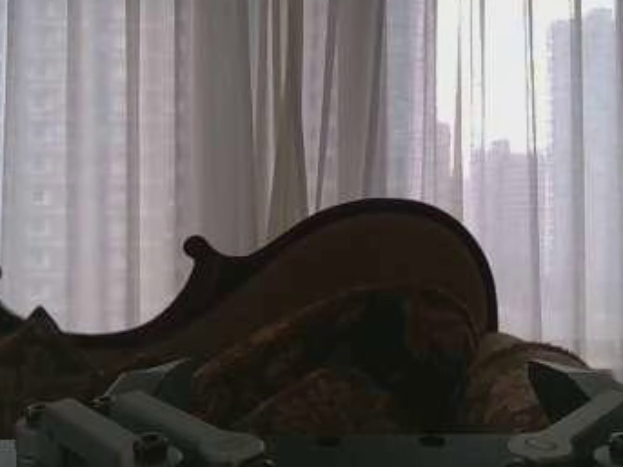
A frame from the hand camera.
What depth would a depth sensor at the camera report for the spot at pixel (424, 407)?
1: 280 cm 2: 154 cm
2
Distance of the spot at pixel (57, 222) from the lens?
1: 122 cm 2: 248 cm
2
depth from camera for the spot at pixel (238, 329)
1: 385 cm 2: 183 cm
2
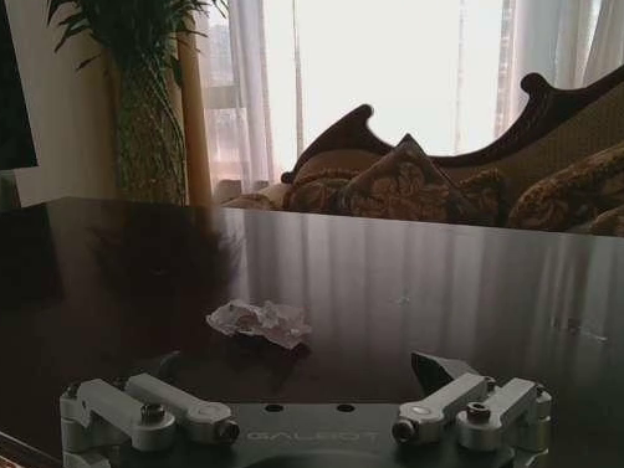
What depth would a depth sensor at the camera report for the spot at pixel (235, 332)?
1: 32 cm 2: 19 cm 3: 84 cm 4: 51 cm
1
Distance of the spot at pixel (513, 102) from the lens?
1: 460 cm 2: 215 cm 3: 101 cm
2
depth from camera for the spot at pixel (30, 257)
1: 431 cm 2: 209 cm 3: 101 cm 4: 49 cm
4
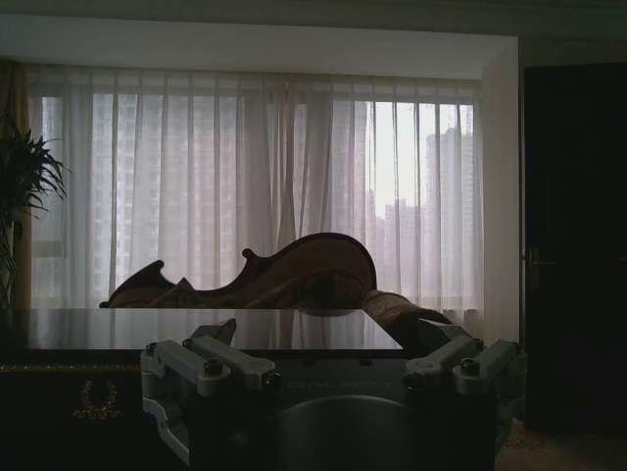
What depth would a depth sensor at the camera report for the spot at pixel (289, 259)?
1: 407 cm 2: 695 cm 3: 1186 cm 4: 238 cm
4
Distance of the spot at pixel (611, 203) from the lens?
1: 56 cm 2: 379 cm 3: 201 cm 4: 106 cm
3
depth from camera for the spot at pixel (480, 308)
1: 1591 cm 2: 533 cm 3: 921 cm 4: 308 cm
4
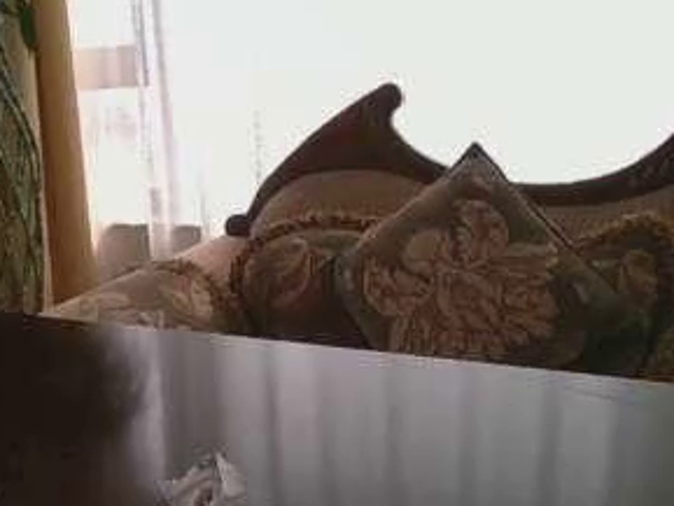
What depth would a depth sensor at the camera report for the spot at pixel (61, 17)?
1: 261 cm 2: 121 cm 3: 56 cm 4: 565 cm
1
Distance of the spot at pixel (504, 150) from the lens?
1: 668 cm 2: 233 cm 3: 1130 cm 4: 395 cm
2
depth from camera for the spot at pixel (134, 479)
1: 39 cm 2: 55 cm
1
